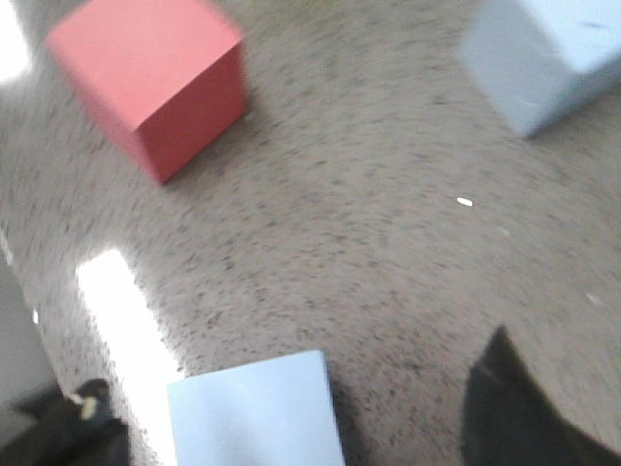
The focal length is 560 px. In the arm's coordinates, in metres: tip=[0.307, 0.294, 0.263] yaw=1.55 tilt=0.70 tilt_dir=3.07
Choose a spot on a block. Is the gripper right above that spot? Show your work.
Block: at (256, 441)
Going straight down, the gripper lands at: (283, 435)
Offset right in the picture ≈ -0.009 m
Offset up in the picture ≈ -0.002 m
Picture right, in the arm's axes = (cos(yaw), sin(yaw)) = (cos(1.55), sin(1.55)) = (0.021, 1.000)
Picture up, in the arm's axes = (-sin(yaw), cos(yaw)) = (-1.000, 0.021)
Move = offset right × picture right + offset up × picture up = -0.009 × (0.021, 1.000) + (-0.002) × (-1.000, 0.021) = (0.002, -0.009) m
Goal = tip + move = (0.307, 0.294) + (0.002, -0.009) = (0.309, 0.285) m
Distance to move = √(0.002² + (-0.009)²) = 0.009 m
Lined up (within 0.02 m)? 0.009 < 0.02, so yes
